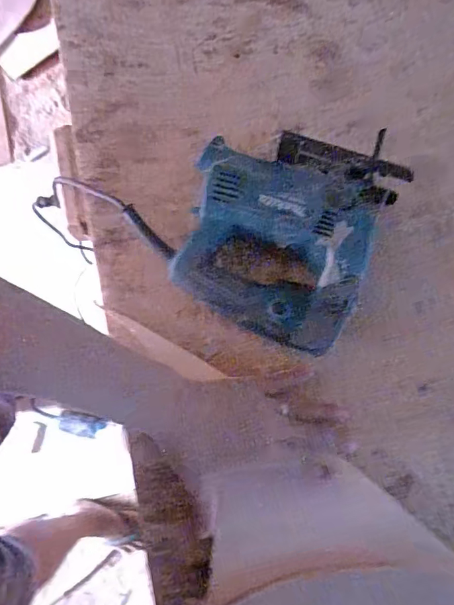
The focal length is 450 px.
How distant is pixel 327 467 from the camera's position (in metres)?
0.439

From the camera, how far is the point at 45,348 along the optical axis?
0.365 meters

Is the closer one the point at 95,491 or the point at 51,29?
the point at 95,491

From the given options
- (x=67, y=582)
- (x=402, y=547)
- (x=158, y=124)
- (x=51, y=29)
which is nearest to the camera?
(x=402, y=547)

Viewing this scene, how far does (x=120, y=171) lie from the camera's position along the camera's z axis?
1.706 ft

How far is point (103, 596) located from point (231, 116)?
1.189 m

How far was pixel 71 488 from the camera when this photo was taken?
1162 mm

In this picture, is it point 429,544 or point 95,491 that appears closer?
point 429,544

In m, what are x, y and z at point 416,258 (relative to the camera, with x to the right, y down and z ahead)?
(0.204, -0.047, 0.489)

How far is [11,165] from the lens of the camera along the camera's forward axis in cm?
137.4

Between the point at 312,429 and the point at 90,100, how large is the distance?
1.472ft

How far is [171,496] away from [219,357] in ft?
0.463

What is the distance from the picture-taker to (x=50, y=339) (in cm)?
36.5

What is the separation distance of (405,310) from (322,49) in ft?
1.072

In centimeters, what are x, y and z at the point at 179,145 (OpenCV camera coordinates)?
(-5.5, -18.2, 52.8)

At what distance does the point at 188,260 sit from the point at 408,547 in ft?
1.119

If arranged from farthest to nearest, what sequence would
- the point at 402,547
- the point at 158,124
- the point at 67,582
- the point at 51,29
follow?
1. the point at 51,29
2. the point at 67,582
3. the point at 158,124
4. the point at 402,547

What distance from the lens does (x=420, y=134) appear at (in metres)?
0.528

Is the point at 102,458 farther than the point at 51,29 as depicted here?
No

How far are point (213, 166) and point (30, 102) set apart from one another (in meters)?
1.235

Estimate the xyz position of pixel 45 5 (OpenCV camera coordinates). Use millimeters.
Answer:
(-560, -914, 1399)

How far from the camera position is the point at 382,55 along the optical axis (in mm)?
540

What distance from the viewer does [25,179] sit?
1.396 metres
